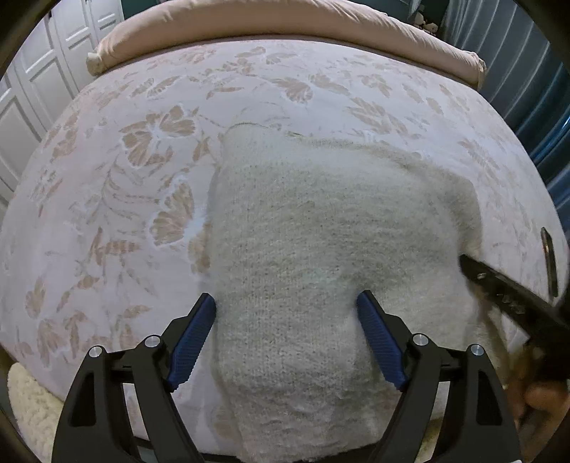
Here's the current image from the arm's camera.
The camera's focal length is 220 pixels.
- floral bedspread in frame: Yes.
